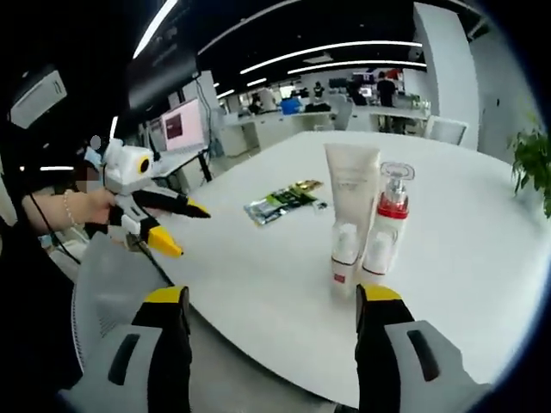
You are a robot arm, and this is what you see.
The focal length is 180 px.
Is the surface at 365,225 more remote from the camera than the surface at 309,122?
No.
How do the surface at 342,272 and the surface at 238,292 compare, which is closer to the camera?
The surface at 342,272.
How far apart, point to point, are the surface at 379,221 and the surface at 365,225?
About 27 millimetres.
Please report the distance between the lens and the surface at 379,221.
About 175 millimetres.
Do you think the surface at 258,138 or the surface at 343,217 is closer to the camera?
The surface at 343,217.
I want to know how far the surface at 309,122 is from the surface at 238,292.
About 2900 millimetres.
